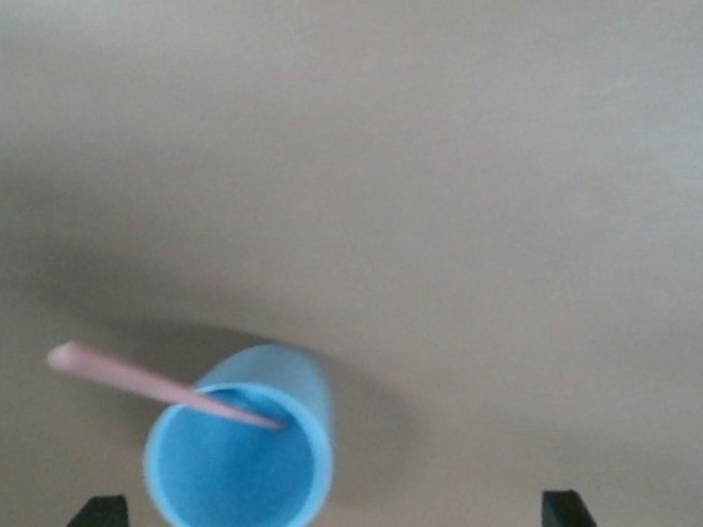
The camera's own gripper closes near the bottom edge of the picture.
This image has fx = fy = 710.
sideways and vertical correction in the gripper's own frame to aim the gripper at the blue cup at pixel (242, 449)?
left by 6.3 cm and down by 7.0 cm

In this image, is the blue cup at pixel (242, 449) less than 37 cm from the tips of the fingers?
yes

